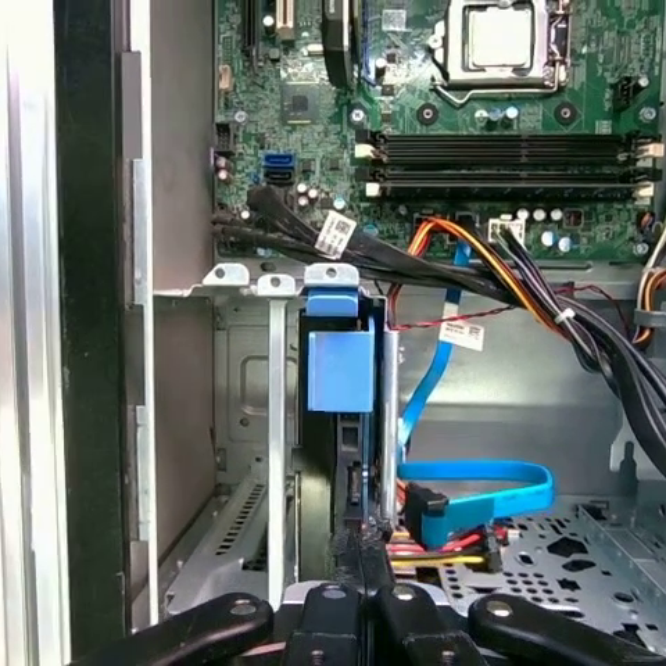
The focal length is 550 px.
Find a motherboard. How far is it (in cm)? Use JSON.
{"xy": [489, 117], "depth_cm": 29.8}
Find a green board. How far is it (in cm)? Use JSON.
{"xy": [616, 33], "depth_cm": 29.2}
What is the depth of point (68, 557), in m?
0.172
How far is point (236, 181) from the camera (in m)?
0.312
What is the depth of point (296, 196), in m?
0.309
